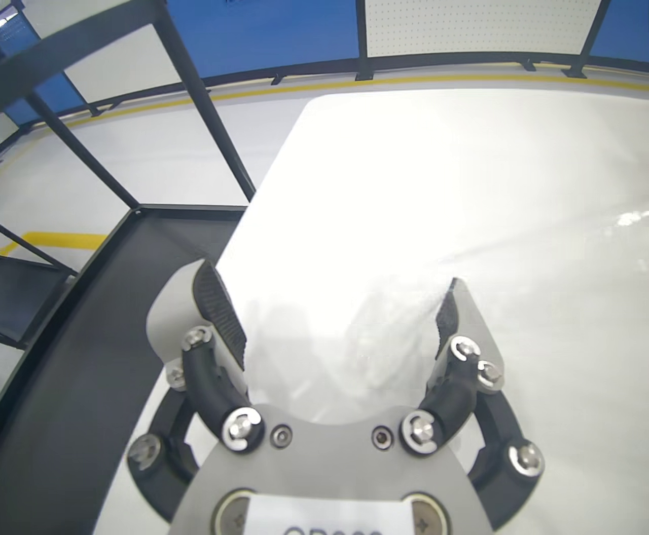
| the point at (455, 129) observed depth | 9.6 in |
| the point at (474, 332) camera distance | 3.6 in |
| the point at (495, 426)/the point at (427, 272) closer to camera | the point at (495, 426) |
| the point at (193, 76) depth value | 12.2 in |
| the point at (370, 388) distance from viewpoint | 5.1 in |
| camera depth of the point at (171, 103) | 80.7 in |
